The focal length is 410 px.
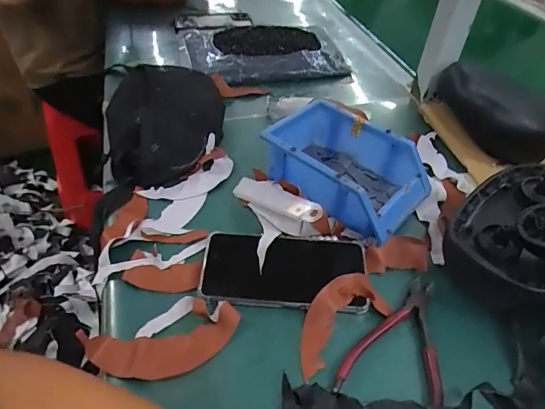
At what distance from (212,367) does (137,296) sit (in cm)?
10.5

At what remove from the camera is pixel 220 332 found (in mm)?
375

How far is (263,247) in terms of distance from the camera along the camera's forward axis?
421 millimetres

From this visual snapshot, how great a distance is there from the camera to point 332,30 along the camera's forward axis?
910mm

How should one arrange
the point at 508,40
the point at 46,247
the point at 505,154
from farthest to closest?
the point at 508,40, the point at 46,247, the point at 505,154

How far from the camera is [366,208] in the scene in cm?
41.8

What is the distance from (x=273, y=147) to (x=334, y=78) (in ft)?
1.115

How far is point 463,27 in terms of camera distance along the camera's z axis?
2.011ft

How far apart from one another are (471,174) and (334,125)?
196mm

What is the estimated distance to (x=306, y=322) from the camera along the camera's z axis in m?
0.383

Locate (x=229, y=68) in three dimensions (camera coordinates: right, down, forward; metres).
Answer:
(-0.077, -0.243, 0.725)

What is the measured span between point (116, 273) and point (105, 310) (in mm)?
36

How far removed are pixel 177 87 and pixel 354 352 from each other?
1.650 ft

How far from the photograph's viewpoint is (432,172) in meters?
0.552

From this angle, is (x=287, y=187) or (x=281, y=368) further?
(x=287, y=187)

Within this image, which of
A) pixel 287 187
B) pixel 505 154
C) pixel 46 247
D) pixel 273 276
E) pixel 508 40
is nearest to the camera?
pixel 273 276

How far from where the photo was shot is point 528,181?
454 millimetres

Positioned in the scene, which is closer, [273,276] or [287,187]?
[273,276]

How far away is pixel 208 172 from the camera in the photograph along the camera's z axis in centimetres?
53.1

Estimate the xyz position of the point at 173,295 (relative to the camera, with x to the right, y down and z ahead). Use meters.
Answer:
(-0.096, 0.089, 0.397)

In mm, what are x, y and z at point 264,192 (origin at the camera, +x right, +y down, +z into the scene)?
(-9, -14, 483)

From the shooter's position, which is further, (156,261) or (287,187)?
(287,187)

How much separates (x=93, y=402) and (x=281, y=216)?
0.870ft
